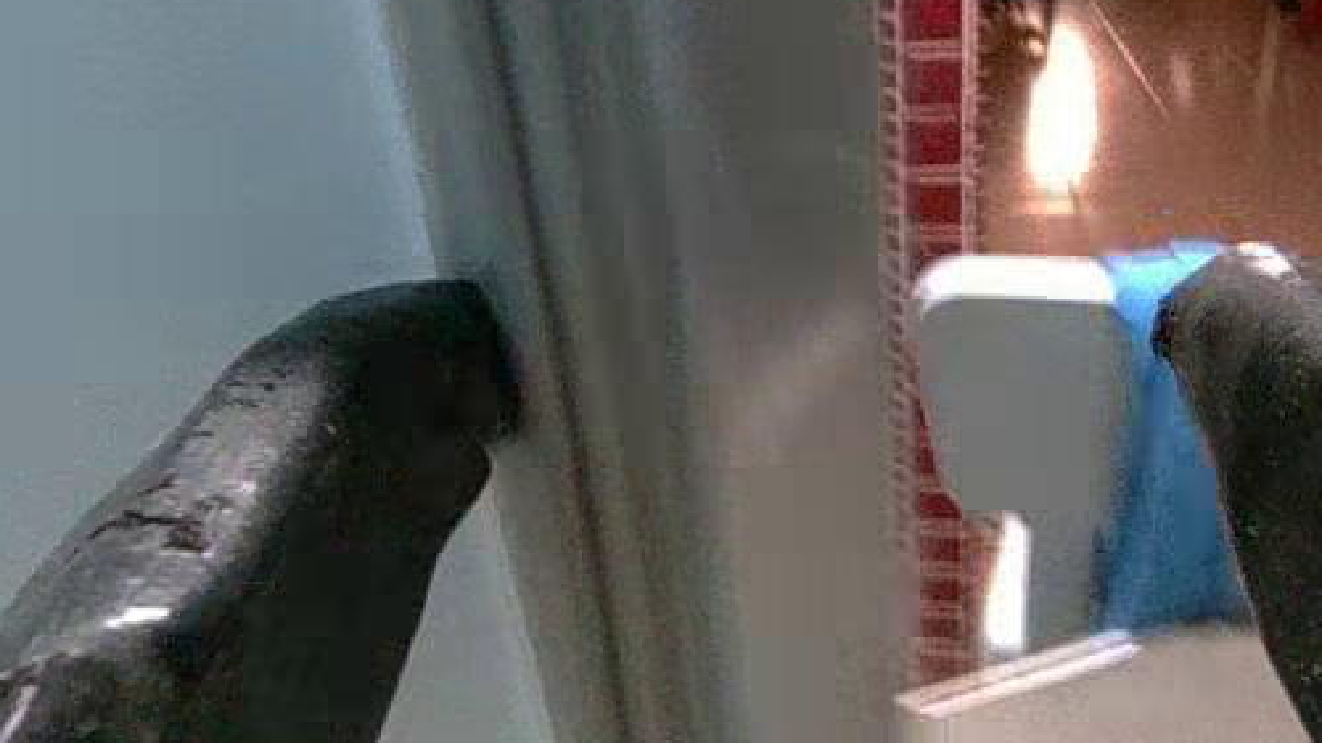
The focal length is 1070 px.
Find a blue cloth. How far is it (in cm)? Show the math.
Location: (1164, 559)
Opposite edges: (1146, 251), (1174, 623)
Span in pixels = √((1174 - 1146)² + (623 - 251)²) = 373 px
Actual span ≈ 20.6 cm
Distance = focal length × actual span / span in pixels = 1070 × 20.6 / 373 = 59.1 cm
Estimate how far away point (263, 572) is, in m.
0.061
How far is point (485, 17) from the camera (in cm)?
8.0
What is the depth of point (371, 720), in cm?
7.7
